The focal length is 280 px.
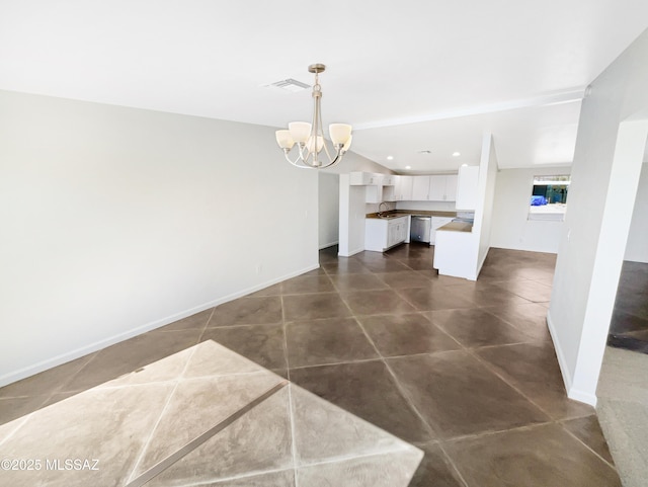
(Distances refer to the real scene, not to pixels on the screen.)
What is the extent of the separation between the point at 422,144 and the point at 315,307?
141 inches

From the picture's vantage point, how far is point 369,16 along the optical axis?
146 centimetres

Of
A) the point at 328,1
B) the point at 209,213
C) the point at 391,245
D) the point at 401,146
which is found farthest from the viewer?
the point at 391,245

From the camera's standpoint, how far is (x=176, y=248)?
326cm

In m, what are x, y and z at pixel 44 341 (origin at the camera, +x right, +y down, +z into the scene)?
(-2.45, 0.86, 2.45)

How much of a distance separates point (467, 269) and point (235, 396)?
4.38m

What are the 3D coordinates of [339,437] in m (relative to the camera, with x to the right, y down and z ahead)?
(0.10, 1.25, 1.80)

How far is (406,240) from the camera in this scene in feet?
27.3

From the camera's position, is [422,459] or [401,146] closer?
[422,459]

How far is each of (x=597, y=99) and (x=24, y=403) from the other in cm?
505

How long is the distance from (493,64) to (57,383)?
428 centimetres

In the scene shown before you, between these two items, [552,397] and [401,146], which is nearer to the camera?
[552,397]

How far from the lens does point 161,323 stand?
10.6ft

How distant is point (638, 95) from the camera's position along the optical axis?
1.57 meters

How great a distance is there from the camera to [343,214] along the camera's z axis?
640cm

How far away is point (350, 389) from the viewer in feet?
7.38

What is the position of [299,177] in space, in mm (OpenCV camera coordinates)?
(-424, -1124, 4773)

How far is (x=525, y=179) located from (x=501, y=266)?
9.00 feet

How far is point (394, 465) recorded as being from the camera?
162 centimetres

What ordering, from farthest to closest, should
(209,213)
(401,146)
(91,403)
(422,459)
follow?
(401,146) > (209,213) > (91,403) > (422,459)

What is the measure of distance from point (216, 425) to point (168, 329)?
1666 mm

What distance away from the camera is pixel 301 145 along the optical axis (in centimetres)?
219

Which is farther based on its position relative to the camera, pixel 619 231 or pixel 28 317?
pixel 28 317
